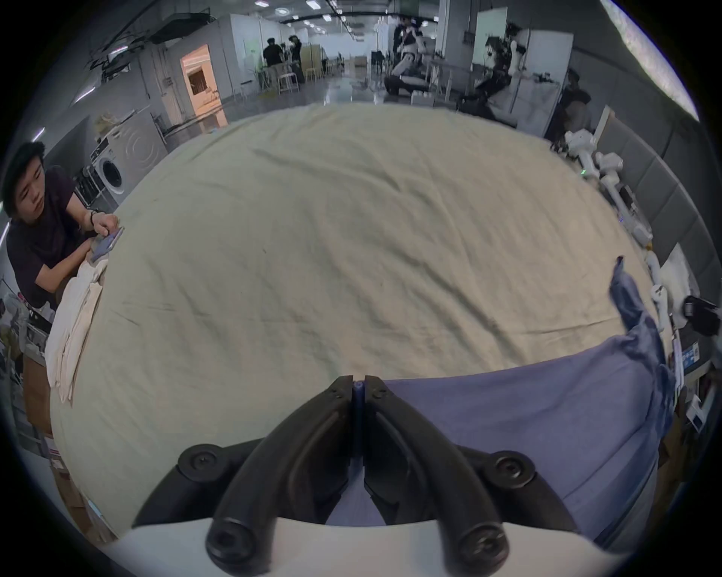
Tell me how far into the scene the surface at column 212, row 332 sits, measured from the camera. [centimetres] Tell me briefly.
The camera is 16.5 centimetres from the surface at column 212, row 332.
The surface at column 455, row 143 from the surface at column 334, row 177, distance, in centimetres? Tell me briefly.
Roughly 30.2 centimetres in a straight line.
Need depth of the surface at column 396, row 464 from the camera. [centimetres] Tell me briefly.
Close to 6.1 centimetres.
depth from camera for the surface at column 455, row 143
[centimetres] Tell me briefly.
Roughly 36.3 centimetres from the viewpoint.
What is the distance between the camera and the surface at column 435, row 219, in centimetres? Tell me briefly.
Looks like 23.1 centimetres.
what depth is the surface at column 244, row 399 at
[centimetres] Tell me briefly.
I'd estimate 13.9 centimetres.
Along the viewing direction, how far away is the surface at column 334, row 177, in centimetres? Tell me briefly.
Roughly 27.5 centimetres from the viewpoint.
